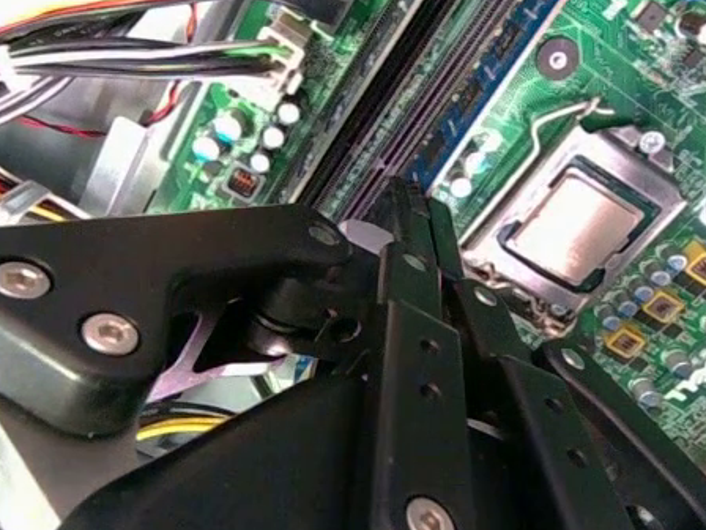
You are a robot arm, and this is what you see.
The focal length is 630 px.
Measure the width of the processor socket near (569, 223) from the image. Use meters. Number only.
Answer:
0.056
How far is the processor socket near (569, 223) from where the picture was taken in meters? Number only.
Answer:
0.196
